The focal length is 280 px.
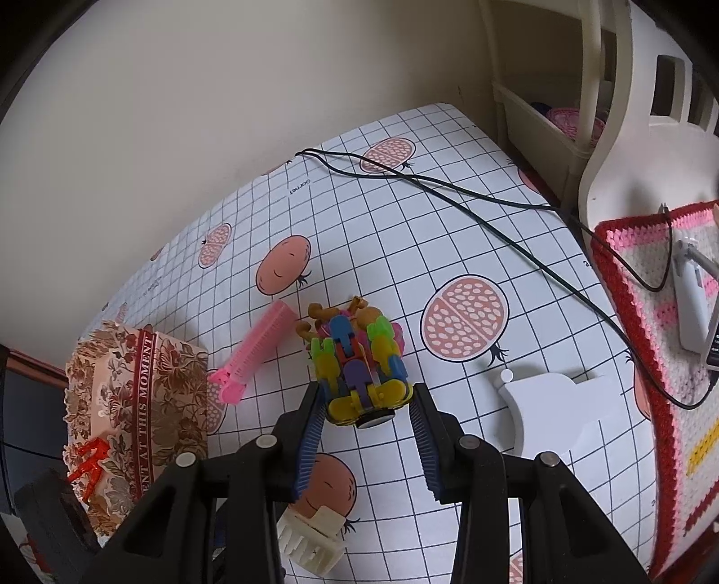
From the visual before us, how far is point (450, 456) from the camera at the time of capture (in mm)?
72

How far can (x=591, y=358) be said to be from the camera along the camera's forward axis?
5.82 inches

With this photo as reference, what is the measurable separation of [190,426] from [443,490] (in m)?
0.251

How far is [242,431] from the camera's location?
222 millimetres

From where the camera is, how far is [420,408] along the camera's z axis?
0.315 feet

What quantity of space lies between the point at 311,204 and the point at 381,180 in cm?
8.3

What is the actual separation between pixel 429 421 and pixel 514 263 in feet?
0.535

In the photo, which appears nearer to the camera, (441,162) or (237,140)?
(441,162)

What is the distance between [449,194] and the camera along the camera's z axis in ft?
0.769

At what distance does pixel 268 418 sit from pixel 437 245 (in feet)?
0.673

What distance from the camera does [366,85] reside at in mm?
285

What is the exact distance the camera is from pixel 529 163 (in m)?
0.332

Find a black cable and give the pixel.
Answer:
(456,204)

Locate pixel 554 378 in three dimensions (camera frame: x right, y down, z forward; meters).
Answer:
(0.117, 0.038, 0.138)

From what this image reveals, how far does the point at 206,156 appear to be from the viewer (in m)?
0.323

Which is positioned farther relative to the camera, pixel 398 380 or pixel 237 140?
pixel 237 140

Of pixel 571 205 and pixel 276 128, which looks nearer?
pixel 571 205

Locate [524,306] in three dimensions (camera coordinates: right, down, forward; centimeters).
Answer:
(11.8, -0.8, 18.0)
